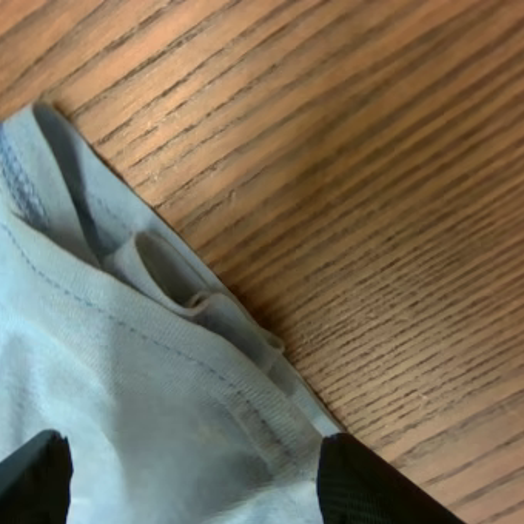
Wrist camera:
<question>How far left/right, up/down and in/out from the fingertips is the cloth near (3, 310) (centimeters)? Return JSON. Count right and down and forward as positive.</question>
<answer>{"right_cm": -5.3, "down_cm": -0.4, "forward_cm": 5.1}</answer>
